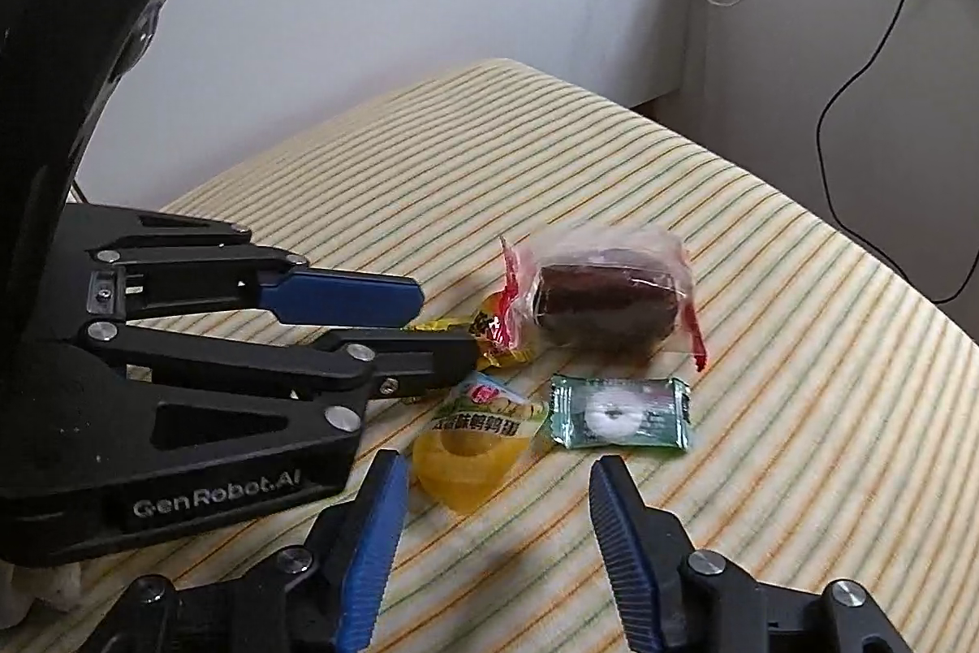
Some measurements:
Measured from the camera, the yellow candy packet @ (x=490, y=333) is 16 cm away.
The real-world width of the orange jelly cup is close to 4 cm.
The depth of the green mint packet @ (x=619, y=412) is 15 cm.
